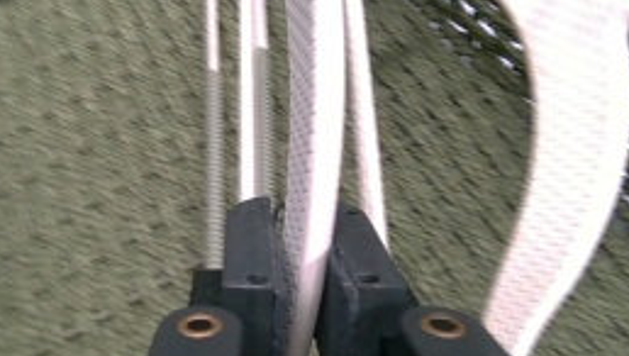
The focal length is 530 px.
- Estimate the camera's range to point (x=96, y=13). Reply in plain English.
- Around 25.2 centimetres.
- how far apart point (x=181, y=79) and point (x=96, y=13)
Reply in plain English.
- The distance is about 6.1 centimetres.
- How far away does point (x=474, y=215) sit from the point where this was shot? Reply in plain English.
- I'd say 21.4 centimetres.
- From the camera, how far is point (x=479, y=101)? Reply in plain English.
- Somewhere near 23.7 centimetres.
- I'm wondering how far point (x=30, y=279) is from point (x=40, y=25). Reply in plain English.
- Straight line: 13.0 centimetres.
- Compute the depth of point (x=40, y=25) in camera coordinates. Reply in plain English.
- Its depth is about 24.8 centimetres.
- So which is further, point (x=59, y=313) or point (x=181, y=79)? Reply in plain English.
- It's point (x=181, y=79).
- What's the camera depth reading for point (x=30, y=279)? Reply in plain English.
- Depth: 19.1 centimetres.
